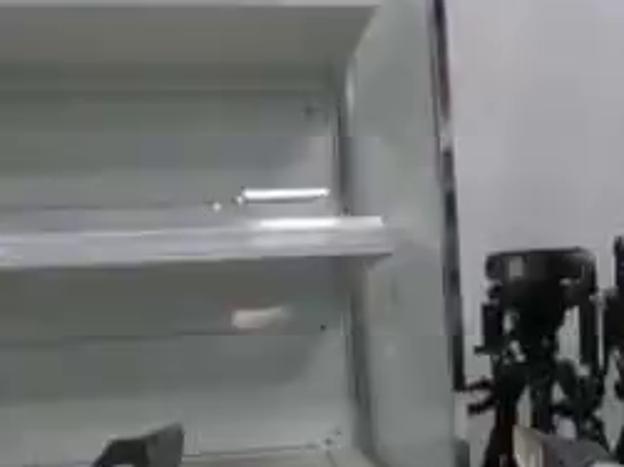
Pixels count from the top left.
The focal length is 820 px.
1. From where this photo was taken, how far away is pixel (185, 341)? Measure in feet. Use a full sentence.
From the lens, pixel (185, 341) is about 4.6 feet away.
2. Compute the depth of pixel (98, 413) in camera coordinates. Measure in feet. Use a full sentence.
The estimated depth of pixel (98, 413) from the camera is 4.5 feet.
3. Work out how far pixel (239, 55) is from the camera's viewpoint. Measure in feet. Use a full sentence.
In camera coordinates, pixel (239, 55) has a depth of 4.6 feet.
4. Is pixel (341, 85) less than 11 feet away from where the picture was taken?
yes
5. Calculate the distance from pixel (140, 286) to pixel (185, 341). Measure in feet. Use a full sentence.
Pixel (140, 286) and pixel (185, 341) sit about 0.4 feet from each other.
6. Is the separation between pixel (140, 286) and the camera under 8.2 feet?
yes
